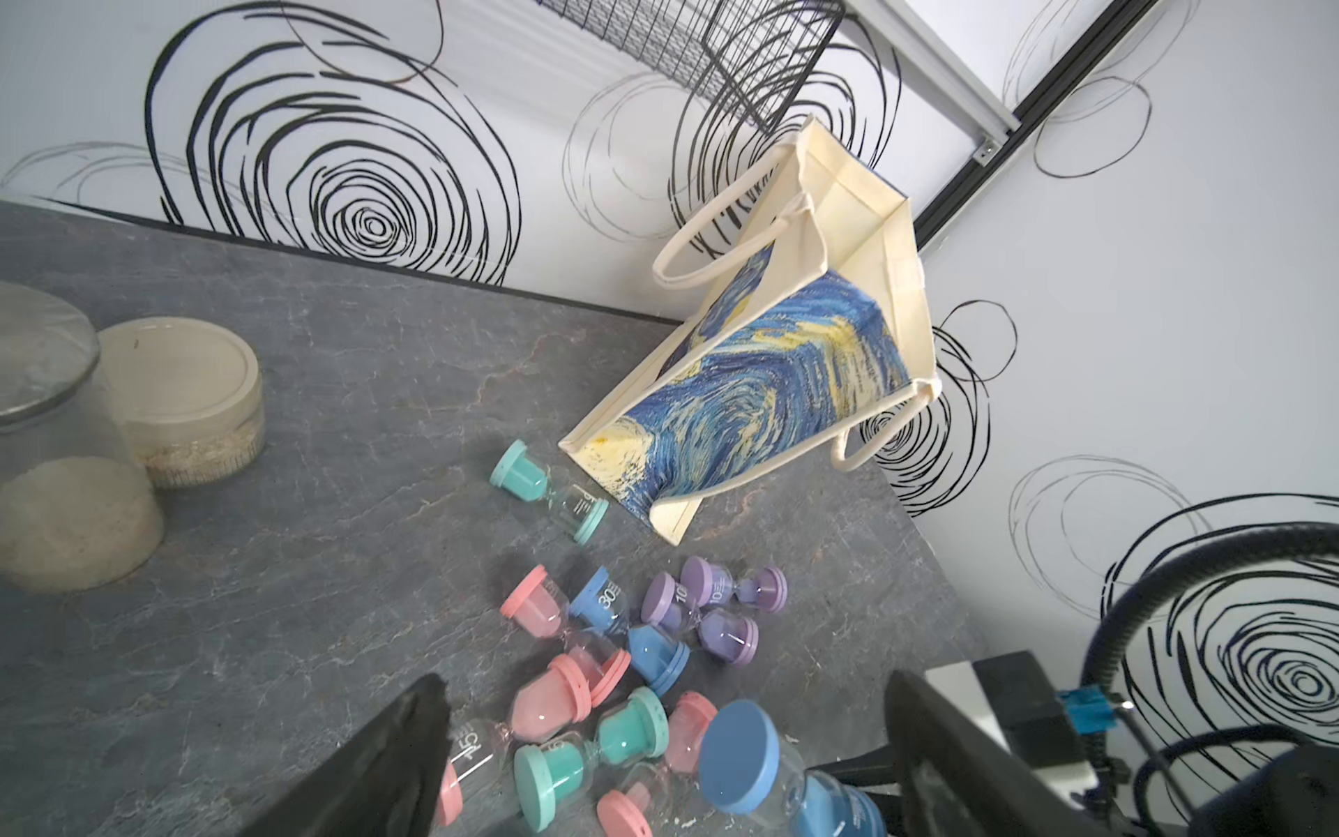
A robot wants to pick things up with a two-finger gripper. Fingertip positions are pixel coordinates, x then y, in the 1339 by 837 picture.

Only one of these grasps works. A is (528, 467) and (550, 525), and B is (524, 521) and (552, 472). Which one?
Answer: B

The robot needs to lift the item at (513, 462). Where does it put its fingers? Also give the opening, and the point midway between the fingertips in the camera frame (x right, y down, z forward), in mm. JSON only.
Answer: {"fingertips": [[532, 520], [556, 484]], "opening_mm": 44, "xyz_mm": [-111, 68, 430]}

